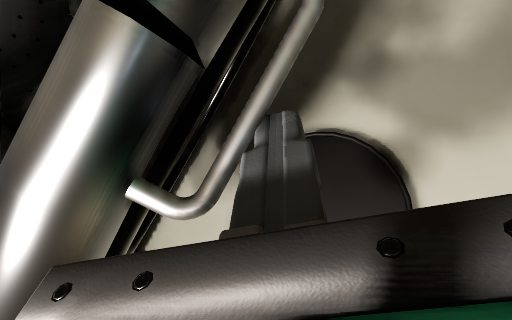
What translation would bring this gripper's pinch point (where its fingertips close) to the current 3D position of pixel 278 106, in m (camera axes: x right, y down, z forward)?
(0.040, -0.109, 0.574)

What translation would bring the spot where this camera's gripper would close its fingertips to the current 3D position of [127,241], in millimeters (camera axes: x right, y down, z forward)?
(-97, 68, 55)

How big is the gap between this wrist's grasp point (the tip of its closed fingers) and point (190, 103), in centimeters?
5.7

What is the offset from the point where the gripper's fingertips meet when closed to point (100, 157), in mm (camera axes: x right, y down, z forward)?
(-72, 13, -31)

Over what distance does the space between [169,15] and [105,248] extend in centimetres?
11.3

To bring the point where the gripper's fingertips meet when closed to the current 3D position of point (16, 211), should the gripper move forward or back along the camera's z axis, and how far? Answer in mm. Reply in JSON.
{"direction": "back", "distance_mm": 31}

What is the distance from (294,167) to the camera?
0.347ft

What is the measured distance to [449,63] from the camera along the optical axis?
1.914 feet

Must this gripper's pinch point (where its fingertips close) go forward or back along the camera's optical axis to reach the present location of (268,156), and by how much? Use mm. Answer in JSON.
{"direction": "back", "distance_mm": 34}

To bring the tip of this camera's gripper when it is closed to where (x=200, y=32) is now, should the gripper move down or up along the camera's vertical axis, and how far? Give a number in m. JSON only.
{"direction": "up", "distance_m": 0.037}

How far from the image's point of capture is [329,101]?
26.39 inches

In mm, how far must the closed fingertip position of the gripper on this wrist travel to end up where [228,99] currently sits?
669

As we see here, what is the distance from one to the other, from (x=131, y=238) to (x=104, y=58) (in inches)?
5.31

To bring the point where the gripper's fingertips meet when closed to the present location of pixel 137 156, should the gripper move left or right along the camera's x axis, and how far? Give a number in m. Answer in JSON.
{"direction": "left", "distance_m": 0.062}

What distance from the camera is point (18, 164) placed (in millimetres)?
119

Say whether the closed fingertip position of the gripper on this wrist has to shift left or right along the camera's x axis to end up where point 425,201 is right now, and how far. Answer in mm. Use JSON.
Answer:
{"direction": "right", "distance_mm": 275}

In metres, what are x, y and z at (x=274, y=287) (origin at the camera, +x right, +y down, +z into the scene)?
(0.003, 0.023, 0.056)

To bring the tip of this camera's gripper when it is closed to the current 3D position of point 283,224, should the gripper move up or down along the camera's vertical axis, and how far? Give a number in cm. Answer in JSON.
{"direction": "down", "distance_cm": 3.2}

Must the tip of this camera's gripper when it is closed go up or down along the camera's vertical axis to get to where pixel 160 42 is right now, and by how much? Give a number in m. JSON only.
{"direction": "up", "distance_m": 0.029}

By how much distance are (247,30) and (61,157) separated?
12.9 centimetres
